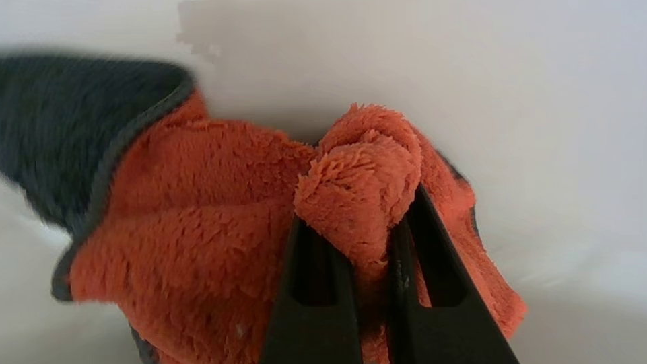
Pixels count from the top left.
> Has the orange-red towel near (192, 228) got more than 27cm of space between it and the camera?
No
